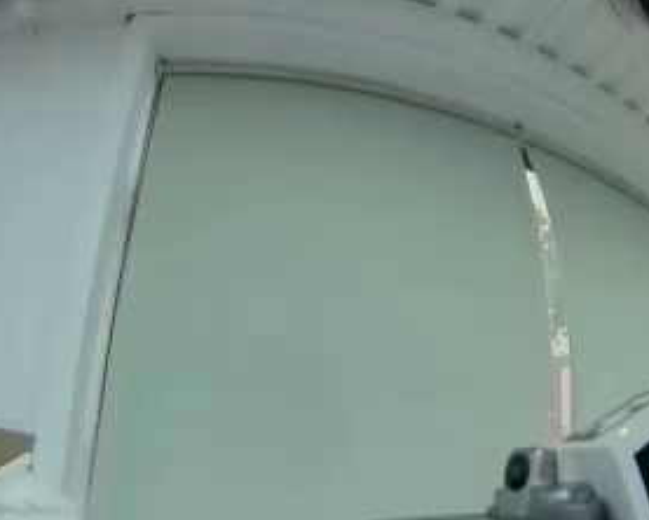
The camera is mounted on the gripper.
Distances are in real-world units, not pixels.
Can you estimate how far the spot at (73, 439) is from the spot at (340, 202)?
They're about 3.7 feet apart.
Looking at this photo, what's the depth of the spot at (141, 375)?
2.8 feet from the camera.
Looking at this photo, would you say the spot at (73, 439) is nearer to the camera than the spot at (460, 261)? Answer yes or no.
yes
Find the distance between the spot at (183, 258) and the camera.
It's about 3.4 feet away.
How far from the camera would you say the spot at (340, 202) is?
That's 4.3 feet.
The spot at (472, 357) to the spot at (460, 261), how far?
~1.1 feet
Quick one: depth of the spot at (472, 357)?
It's 4.1 feet away.
